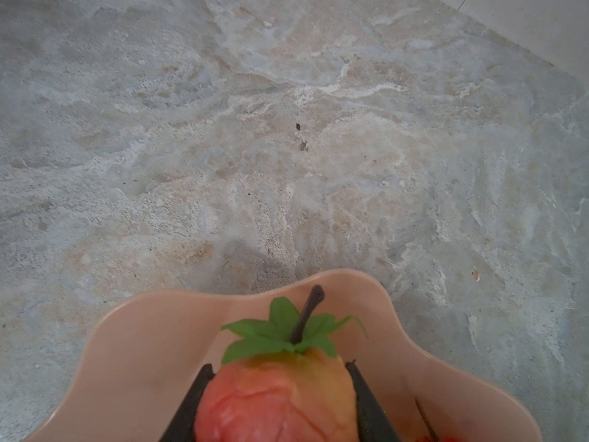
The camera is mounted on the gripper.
**What's the distance to the spot at x=316, y=240 from the camera position?
[A] 401 millimeters [B] 40 millimeters [C] 86 millimeters [D] 186 millimeters**
D

**What's the distance to the spot at x=535, y=139 from the camera position?
[A] 1112 millimeters [B] 539 millimeters [C] 126 millimeters [D] 261 millimeters**
D

**What's the distance to the spot at x=505, y=270 from the camera position?
[A] 127 millimeters [B] 206 millimeters [C] 48 millimeters [D] 78 millimeters**
B

**What's the distance to the spot at x=141, y=90 from the camera position?
[A] 130 millimeters [B] 309 millimeters [C] 200 millimeters [D] 477 millimeters**
C

**What's the distance to the spot at x=3, y=163 from the camera position?
[A] 40 millimeters [B] 166 millimeters [C] 82 millimeters**
B

**What's the distance to the spot at x=214, y=120 from the camera position?
[A] 103 millimeters [B] 398 millimeters [C] 781 millimeters [D] 203 millimeters**
D

